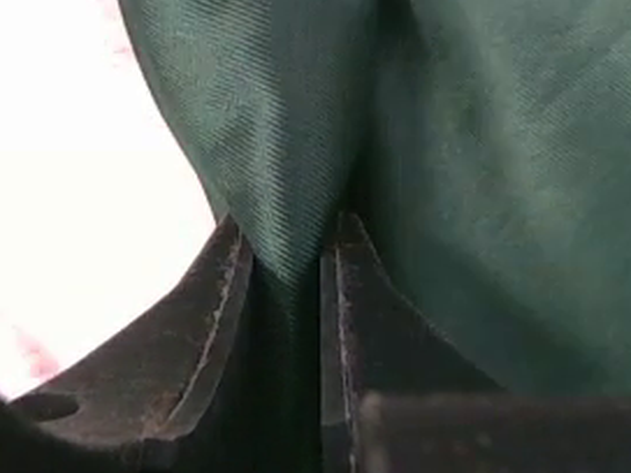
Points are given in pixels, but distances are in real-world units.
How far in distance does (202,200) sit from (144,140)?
18 millimetres

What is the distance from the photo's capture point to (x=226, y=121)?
0.125m

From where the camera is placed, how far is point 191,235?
0.187 meters

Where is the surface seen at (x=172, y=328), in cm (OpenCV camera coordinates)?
(-1.5, 0.9, 9.8)

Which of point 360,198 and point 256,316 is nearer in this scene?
point 256,316

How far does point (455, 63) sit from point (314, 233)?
0.040 metres

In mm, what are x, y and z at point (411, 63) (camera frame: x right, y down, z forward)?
(16, -28, 147)

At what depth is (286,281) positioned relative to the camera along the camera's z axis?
0.124 metres

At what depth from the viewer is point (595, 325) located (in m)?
0.145

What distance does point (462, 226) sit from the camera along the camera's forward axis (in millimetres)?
148

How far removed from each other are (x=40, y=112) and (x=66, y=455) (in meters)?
0.169

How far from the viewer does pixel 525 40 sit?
5.51 inches

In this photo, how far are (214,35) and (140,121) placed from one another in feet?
0.219

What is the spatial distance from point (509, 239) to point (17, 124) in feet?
0.386

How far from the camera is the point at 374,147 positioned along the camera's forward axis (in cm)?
14.8

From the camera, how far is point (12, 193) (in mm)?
211

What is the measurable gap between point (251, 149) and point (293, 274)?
0.018 metres

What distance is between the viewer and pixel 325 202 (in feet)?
0.420

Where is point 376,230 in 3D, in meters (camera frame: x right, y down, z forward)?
(0.010, -0.001, 0.151)
